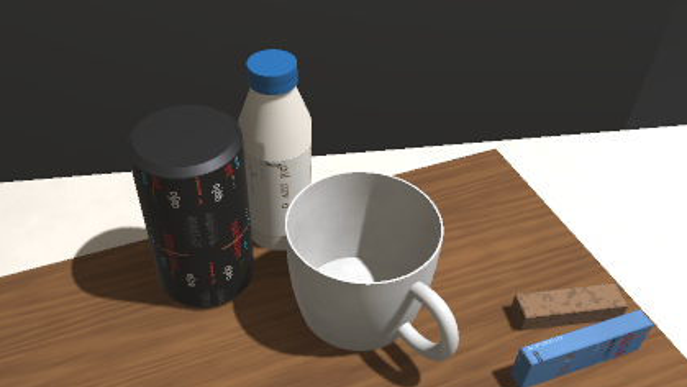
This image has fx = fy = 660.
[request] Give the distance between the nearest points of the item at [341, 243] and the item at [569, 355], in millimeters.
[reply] 42
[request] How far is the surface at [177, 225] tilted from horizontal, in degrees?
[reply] 90
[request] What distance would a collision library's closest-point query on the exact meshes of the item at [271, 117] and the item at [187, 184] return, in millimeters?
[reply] 10
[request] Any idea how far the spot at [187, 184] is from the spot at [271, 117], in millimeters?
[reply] 74
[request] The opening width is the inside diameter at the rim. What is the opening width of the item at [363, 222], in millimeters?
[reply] 91
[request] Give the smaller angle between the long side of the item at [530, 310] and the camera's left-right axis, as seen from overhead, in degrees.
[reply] 10
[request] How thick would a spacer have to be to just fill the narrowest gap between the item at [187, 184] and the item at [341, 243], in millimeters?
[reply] 27
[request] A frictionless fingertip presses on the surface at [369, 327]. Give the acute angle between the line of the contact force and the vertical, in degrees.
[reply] 83
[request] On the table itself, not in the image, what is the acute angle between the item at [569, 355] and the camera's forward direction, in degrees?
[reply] 67
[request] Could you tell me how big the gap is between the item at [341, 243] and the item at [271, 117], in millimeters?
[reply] 20
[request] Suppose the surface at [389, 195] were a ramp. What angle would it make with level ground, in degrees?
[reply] 88
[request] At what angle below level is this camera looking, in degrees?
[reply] 43
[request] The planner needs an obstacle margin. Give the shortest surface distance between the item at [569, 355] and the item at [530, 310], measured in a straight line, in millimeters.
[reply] 12
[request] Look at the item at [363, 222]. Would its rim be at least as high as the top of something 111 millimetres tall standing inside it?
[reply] No
